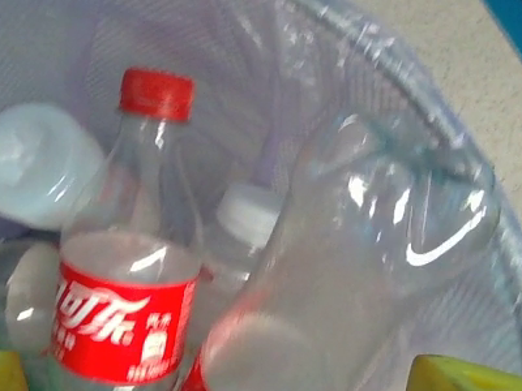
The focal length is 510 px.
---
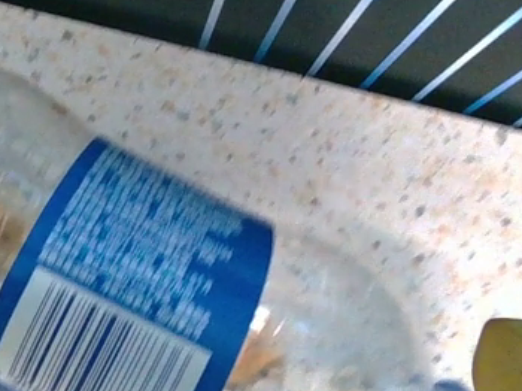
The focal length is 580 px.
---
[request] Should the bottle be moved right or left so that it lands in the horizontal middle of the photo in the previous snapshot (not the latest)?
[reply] Right
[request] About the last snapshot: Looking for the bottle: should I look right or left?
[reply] Left
